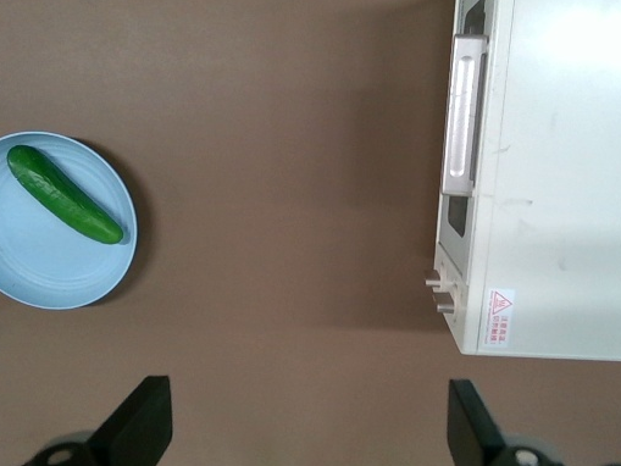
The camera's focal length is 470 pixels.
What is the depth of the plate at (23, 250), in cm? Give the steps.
Real size ~ 22.5 cm
Edge pixels: (46, 132), (46, 308)
Size in pixels = 308 - 132 = 176 px
Depth = focal length * real size / size in pixels = 470 * 22.5 / 176 = 60.1 cm
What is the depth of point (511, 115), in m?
0.377
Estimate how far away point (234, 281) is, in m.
0.620
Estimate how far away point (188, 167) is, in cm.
58.8
